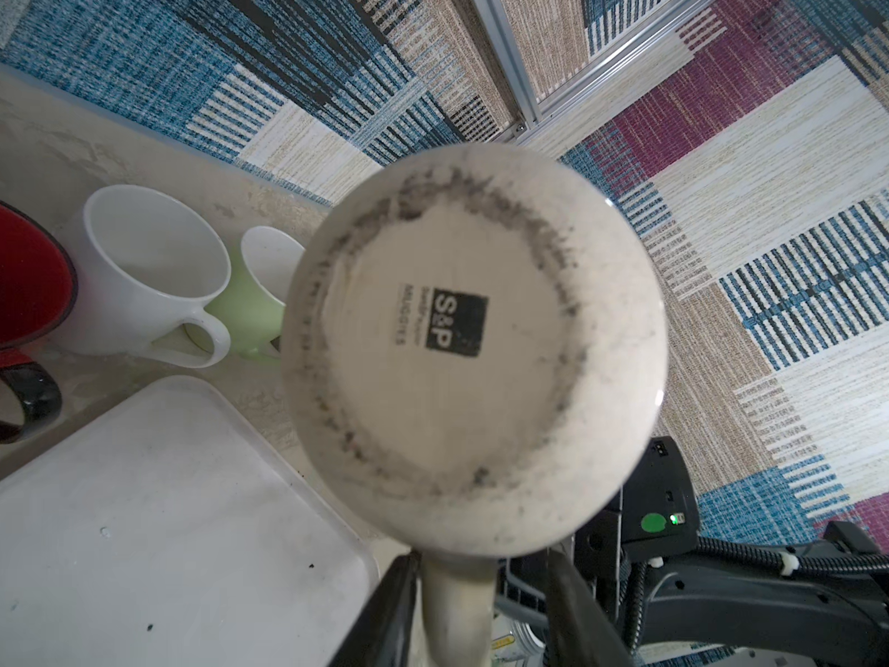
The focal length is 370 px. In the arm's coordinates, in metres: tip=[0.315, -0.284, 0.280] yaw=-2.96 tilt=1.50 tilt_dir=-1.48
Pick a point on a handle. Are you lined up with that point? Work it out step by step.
Handle: pixel (460, 601)
Going straight down, the gripper lands: below the image
Offset right in the image ≈ 0.000 m
Offset up in the image ≈ -0.012 m (measured in the arm's xy plane; from this camera angle, the point appears above the landing spot)
Image right, in the arm's axes = (cos(yaw), sin(yaw)) = (cos(-2.96), sin(-2.96)) = (-0.984, -0.181)
Image up, in the arm's axes = (-sin(yaw), cos(yaw)) = (0.181, -0.984)
Move = offset right × image right + offset up × image up = 0.000 × (-0.984, -0.181) + (-0.012) × (0.181, -0.984) = (-0.002, 0.012) m
New position = tip + move = (0.315, -0.284) + (-0.002, 0.012) = (0.313, -0.272) m
Distance to move = √((-0.002)² + 0.012²) = 0.012 m
Lined up (within 0.02 m)? 0.012 < 0.02, so yes
